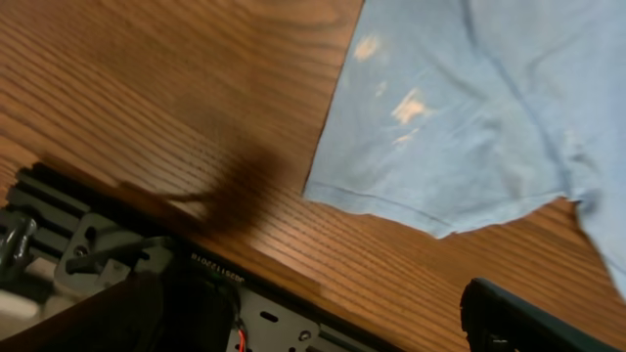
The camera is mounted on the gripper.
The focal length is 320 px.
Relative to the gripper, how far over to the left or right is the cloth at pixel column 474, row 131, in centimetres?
Right by 12.4 cm
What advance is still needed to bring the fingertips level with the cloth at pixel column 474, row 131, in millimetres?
164 mm
